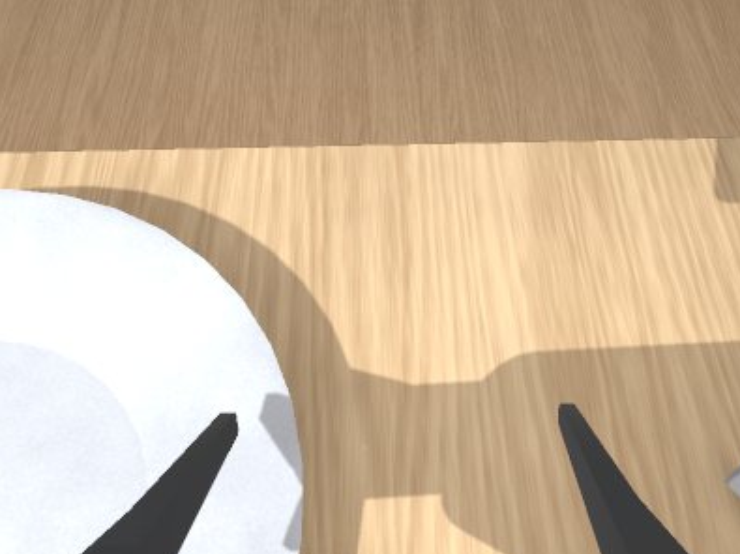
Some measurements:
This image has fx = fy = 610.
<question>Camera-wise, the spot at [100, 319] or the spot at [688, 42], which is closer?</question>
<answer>the spot at [100, 319]</answer>
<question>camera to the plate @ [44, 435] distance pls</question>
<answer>153 millimeters</answer>
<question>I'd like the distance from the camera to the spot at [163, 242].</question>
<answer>161 millimeters</answer>
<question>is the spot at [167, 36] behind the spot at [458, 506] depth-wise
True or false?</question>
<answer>true</answer>
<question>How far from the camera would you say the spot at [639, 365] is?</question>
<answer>158 millimeters</answer>
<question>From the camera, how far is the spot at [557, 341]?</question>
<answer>163 millimeters</answer>
